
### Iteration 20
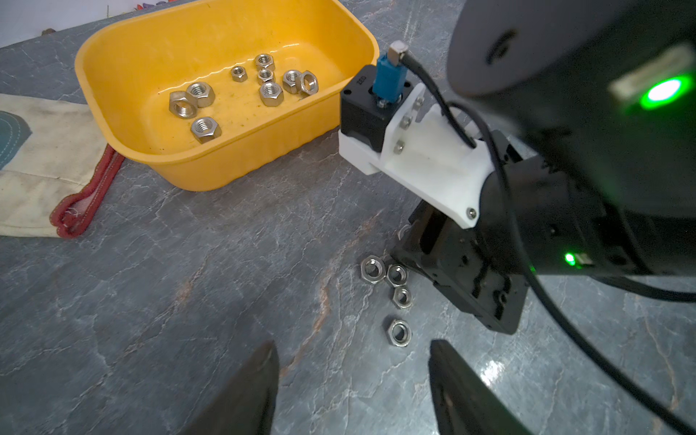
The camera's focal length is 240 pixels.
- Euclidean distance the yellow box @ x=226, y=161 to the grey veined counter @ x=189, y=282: 3.9 inches.

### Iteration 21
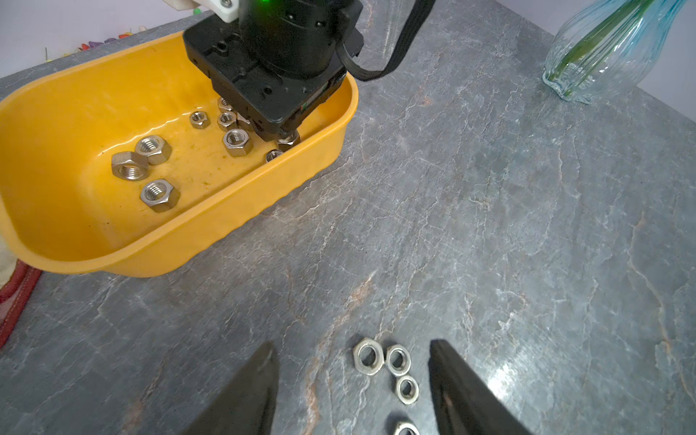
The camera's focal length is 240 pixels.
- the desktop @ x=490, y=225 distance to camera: 9.7 inches.
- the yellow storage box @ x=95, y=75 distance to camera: 7.7 inches.
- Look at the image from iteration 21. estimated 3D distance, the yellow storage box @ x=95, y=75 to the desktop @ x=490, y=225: 14.5 inches.
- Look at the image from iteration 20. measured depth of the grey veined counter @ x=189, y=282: 8.0 inches.
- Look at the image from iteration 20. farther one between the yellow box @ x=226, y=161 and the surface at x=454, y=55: The yellow box @ x=226, y=161.
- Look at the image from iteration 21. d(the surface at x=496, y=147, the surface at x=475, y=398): 11.5 inches.
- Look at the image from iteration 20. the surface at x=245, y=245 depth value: 8.6 inches.
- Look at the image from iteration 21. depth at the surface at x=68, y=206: 7.4 inches.
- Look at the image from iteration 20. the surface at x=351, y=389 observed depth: 7.3 inches.
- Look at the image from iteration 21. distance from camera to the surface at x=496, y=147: 11.5 inches.
